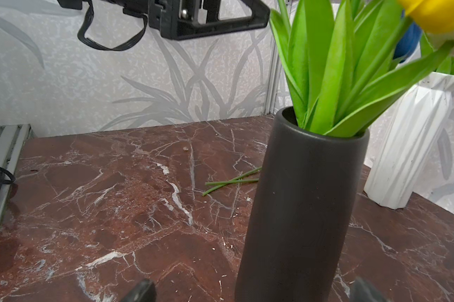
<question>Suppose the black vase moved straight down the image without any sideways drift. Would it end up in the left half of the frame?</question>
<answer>No.</answer>
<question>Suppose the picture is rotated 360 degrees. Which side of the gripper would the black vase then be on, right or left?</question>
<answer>Right.</answer>
